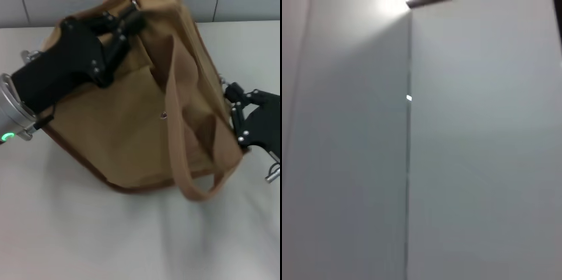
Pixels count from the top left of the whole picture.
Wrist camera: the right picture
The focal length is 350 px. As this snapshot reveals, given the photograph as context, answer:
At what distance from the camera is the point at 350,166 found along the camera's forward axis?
0.704 m

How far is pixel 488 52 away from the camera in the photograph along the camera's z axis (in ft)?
3.097

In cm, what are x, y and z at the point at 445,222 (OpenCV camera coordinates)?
(5.2, 18.8, 81.4)

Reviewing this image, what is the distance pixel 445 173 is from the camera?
33.68 inches

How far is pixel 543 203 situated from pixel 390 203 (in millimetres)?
330

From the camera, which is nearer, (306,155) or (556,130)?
(306,155)

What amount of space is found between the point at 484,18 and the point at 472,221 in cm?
54.6

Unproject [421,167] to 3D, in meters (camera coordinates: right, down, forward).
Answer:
(-0.001, 0.069, 0.877)

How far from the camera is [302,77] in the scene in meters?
0.617

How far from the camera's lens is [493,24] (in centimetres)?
97.0

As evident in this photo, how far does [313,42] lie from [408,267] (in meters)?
0.517

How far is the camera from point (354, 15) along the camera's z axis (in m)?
0.793

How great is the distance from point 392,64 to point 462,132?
9.96 inches

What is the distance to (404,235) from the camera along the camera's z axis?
833mm

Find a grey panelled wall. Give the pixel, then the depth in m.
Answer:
[405,175], 0.886 m

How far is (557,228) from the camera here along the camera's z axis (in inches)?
29.58

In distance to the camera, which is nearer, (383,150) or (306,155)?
(306,155)

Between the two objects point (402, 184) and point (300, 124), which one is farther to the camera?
point (402, 184)
